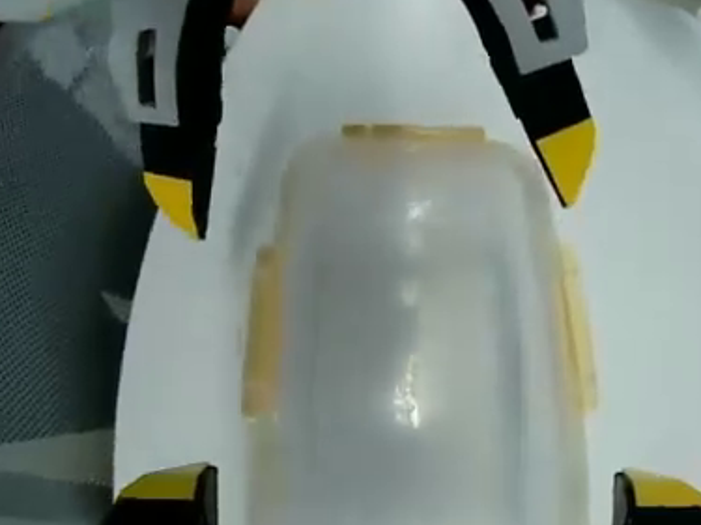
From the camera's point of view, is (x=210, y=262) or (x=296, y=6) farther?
(x=296, y=6)

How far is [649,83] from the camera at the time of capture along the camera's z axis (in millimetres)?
287

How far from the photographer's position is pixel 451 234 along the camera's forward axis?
0.223 meters

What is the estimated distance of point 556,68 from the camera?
0.288 feet

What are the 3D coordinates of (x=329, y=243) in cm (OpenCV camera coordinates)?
(-1.2, -1.1, 22.8)

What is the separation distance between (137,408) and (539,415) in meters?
0.223

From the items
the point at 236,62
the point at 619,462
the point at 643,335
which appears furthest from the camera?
the point at 236,62

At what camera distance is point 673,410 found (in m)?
0.159

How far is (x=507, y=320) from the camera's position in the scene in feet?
0.646

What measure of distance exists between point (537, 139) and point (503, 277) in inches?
4.57

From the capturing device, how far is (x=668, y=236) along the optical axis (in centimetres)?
20.9

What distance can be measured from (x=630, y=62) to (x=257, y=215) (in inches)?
15.68

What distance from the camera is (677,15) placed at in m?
0.386

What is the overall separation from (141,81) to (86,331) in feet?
0.721

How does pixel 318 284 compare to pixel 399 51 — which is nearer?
pixel 318 284

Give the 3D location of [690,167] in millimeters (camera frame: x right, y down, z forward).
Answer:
(279, -91, 236)

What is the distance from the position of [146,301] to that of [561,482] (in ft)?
0.850

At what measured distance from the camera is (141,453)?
0.185m

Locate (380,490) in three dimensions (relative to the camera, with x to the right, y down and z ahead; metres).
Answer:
(0.012, 0.108, 0.166)

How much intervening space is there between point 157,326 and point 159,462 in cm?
8.0

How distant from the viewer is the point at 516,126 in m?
0.260

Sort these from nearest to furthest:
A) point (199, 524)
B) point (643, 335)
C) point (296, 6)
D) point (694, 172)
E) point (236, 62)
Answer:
point (199, 524)
point (643, 335)
point (694, 172)
point (236, 62)
point (296, 6)

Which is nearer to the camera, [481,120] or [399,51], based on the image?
[481,120]
